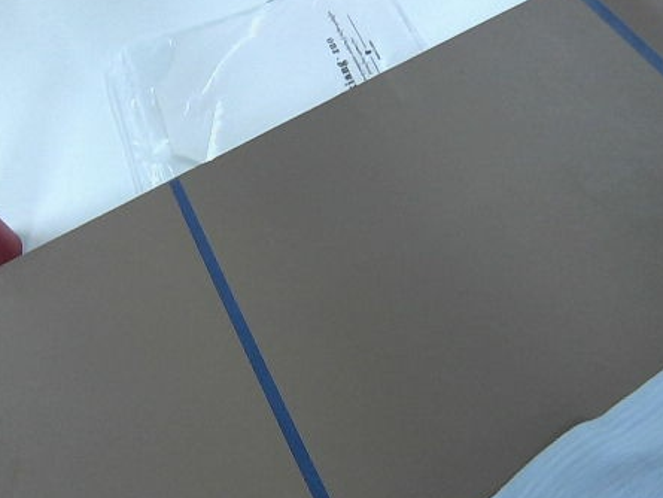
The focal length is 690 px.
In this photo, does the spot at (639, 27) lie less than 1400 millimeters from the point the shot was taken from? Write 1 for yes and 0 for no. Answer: 1
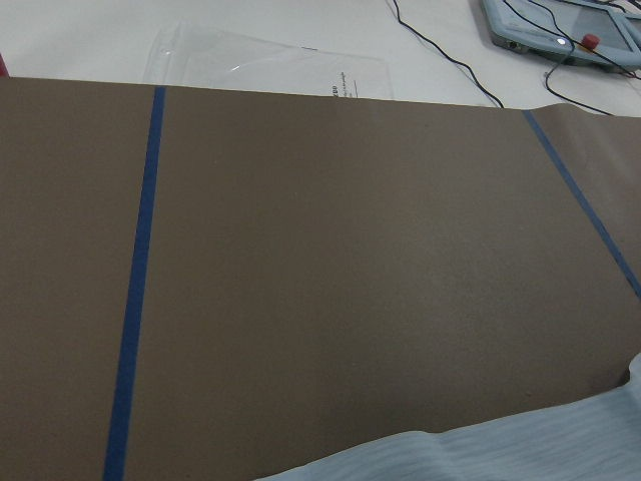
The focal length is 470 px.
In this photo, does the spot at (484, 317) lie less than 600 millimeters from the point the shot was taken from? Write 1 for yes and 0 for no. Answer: 1
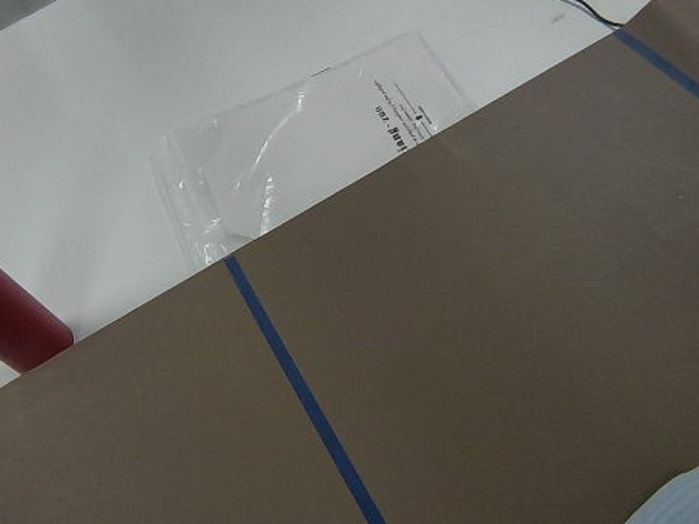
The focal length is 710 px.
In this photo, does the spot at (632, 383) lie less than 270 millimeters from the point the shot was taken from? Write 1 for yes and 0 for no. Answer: 0
